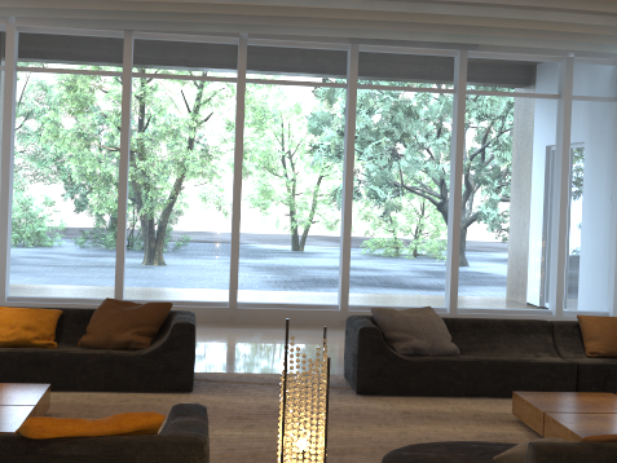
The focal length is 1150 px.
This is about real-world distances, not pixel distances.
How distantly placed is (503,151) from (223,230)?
3.71 meters

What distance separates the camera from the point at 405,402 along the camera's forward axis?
9224mm

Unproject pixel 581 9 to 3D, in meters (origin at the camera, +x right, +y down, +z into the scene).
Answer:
(2.77, -2.25, 11.50)

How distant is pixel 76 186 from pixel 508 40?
217 inches

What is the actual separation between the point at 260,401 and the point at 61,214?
230 inches

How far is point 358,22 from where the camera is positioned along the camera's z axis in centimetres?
1330

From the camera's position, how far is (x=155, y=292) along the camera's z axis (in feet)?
46.7

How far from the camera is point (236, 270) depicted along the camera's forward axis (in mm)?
14089

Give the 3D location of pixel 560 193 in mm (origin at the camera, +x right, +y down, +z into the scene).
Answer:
(3202, -485, 14438)

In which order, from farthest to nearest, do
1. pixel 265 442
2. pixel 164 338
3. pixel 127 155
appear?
pixel 127 155
pixel 164 338
pixel 265 442

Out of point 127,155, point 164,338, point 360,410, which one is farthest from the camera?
point 127,155

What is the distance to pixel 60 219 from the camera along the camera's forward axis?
46.2 feet

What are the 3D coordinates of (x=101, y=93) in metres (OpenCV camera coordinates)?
(-2.52, -1.68, 14.06)

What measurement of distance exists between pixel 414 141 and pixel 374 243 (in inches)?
54.7

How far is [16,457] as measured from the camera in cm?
496

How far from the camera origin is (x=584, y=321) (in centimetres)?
1027

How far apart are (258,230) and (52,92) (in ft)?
9.87

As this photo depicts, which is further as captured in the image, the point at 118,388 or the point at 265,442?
the point at 118,388

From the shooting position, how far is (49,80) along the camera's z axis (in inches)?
551

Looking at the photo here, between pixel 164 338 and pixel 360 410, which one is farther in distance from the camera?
pixel 164 338

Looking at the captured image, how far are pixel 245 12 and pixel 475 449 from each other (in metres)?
8.02

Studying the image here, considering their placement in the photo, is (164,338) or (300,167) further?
(300,167)

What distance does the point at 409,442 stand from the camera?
7.77 m
